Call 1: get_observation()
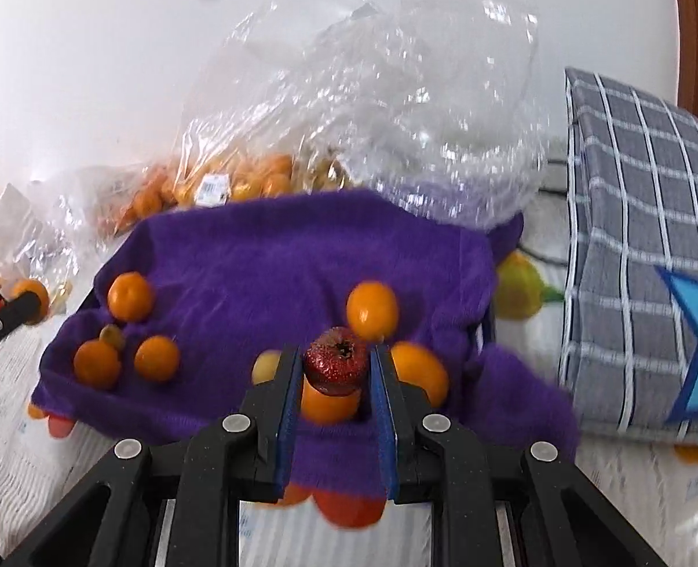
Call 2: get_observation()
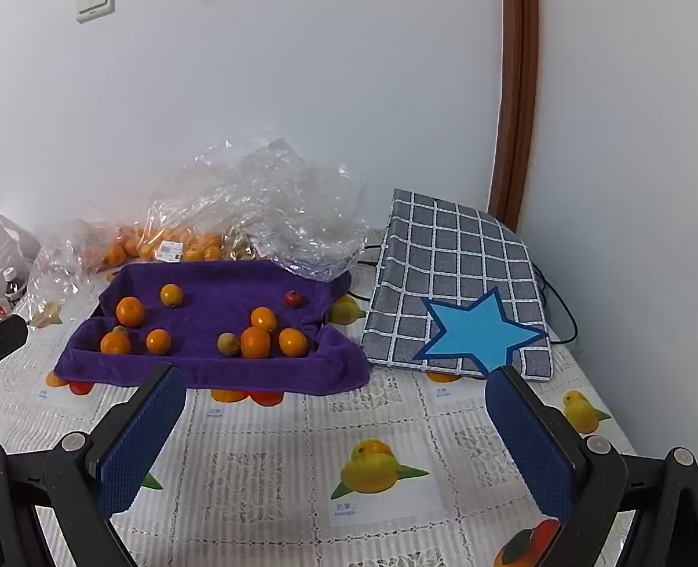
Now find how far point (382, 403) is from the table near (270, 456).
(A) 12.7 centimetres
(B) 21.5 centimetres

A

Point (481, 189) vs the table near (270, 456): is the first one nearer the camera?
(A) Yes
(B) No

B

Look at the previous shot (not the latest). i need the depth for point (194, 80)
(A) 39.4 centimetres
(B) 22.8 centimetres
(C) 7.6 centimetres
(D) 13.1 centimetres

A

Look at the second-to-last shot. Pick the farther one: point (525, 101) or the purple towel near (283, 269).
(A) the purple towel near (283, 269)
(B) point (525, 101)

A

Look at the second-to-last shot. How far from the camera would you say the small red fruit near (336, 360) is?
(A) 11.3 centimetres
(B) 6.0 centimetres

A

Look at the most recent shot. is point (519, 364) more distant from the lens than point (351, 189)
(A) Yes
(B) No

B

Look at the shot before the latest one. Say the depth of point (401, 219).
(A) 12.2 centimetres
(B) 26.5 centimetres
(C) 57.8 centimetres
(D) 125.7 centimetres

B

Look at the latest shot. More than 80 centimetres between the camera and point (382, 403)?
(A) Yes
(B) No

B

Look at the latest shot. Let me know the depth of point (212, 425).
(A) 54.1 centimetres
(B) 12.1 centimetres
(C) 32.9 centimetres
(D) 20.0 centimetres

C

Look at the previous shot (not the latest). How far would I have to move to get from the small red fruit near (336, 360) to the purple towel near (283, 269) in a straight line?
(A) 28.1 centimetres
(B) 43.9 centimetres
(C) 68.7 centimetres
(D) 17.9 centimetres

D

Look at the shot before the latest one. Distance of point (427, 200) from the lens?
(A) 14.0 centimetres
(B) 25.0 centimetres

B

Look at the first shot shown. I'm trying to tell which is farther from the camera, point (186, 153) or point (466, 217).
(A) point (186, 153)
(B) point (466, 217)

A

